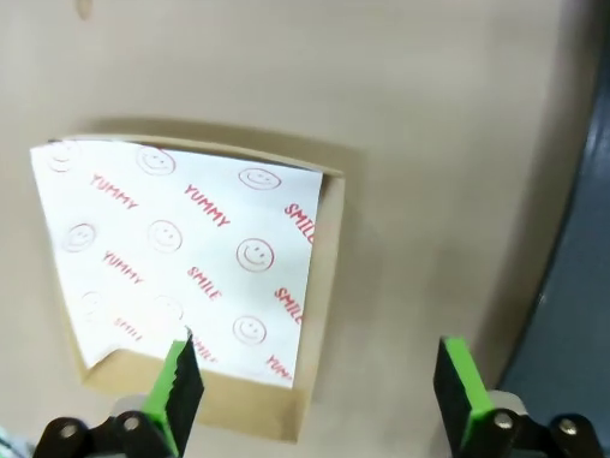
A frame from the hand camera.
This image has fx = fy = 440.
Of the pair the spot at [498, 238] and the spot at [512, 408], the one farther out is the spot at [498, 238].
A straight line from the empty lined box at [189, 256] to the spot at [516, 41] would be 0.172 meters long.
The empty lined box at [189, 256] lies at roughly 0.198 meters from the camera.
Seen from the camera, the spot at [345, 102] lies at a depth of 0.171 meters.
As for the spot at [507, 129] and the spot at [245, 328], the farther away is the spot at [245, 328].
